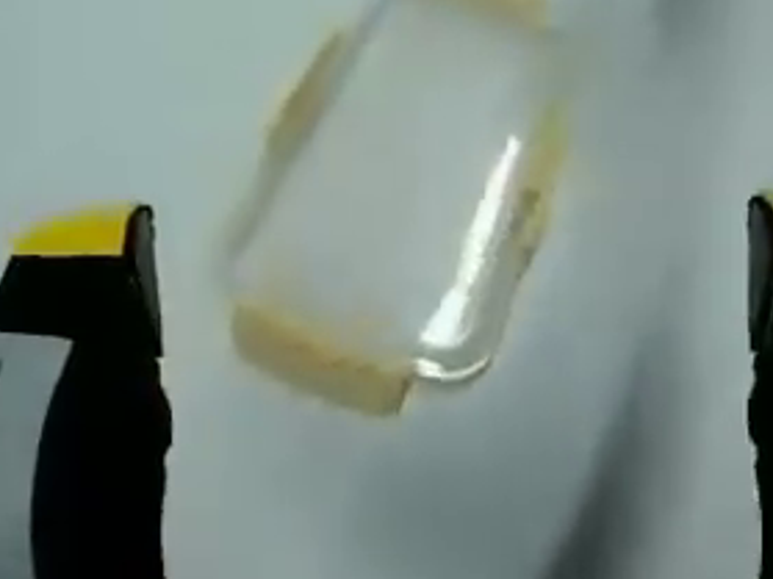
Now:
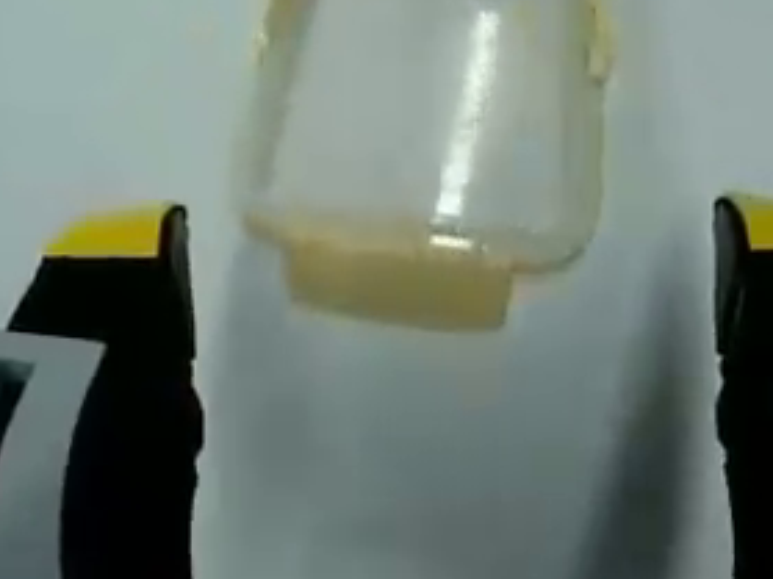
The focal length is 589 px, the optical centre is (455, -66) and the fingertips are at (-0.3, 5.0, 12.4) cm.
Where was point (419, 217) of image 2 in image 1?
[347, 315]
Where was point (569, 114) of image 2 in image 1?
[496, 268]
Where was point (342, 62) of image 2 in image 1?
[323, 182]
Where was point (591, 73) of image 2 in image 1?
[521, 243]
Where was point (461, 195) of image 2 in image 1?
[388, 307]
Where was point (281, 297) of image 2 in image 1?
[222, 344]
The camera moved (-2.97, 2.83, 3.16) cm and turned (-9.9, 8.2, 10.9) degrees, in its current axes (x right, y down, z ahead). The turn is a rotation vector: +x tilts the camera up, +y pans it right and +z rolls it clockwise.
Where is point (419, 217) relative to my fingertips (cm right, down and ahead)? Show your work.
Same point in image 1: (347, 315)
Lens distortion: noticeable, but triangulation still works here
With the camera's turn undone = (347, 315) rotated by (9.9, -8.2, -10.9) degrees = (333, 212)
Shift in x = 333 − 419 = -86 px
Pixels from centre = 333 − 455 = -122 px
Depth = (focal length × move right − pixels from centre × move ahead) / shift = (589 × (-2.97) − (-122) × 3.16) / (-86) = (-1749.33 − (-385.52)) / (-86) = -1363.81 / (-86) = 15.9 cm
Right of the camera ≈ -1.0 cm
Down from the camera ≈ 8.4 cm
From the fingertips = (right, down, depth) − fingertips = (-1.0, 8.4, 15.9) − (-0.3, 5.0, 12.4) = (-0.7, 3.4, 3.5) cm
Between the fingers? no
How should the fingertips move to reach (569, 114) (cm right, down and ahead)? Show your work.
Same point in image 1: (496, 268)
Lens distortion: too large to triangulate
Estimated depth ≈ 18.0 cm
Right of the camera ≈ 3.6 cm
Down from the camera ≈ 5.8 cm
From the fingertips = (right, down, depth) − fingertips = (3.6, 5.8, 18.0) − (-0.3, 5.0, 12.4) = (3.9, 0.8, 5.6) cm
Between the fingers? no
